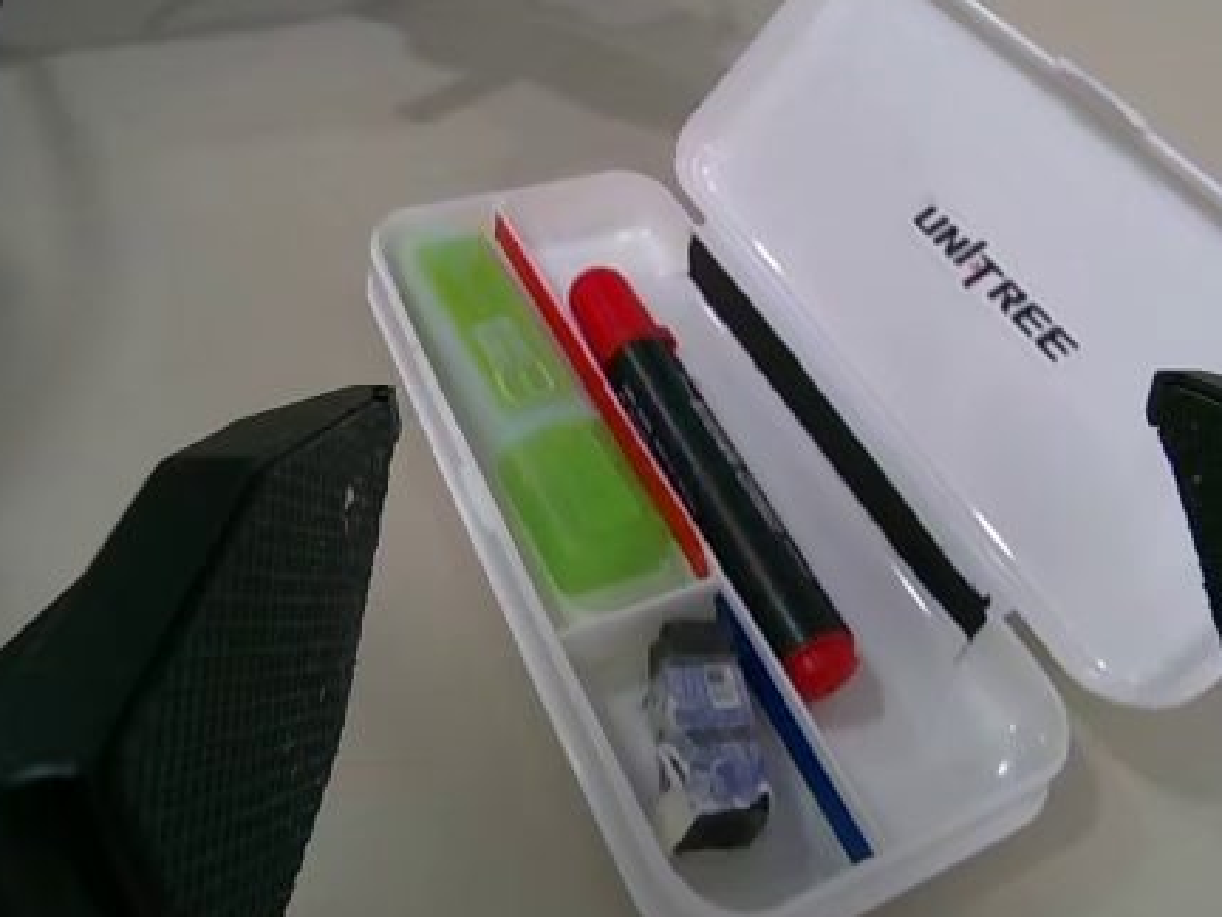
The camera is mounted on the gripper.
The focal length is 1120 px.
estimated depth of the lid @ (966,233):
262 mm
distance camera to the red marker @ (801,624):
227 mm
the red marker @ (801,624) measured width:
16 mm
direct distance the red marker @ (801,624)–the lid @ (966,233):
99 mm
